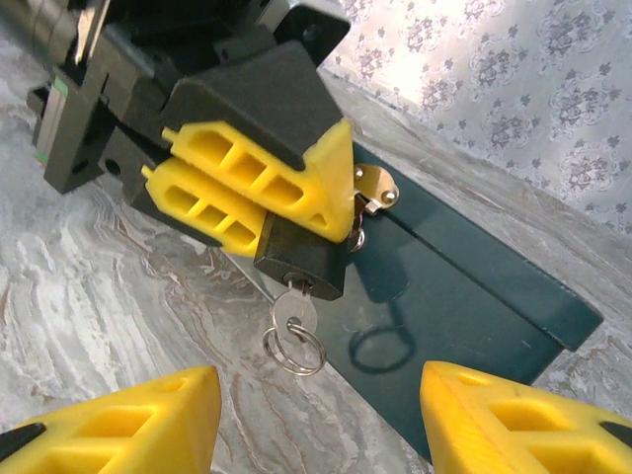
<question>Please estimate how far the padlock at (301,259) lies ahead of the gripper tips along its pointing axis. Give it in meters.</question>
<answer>0.017m.</answer>
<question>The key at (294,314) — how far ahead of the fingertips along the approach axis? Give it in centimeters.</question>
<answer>1.6cm.</answer>
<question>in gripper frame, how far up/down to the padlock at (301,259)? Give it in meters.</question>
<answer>0.025m up.</answer>
